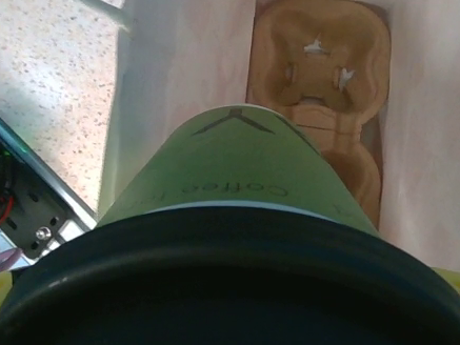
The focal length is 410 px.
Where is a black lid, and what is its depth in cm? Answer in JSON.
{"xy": [210, 293], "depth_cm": 5.3}
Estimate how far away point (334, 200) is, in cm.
7.7
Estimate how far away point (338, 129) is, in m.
0.315
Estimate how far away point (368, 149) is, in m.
0.318
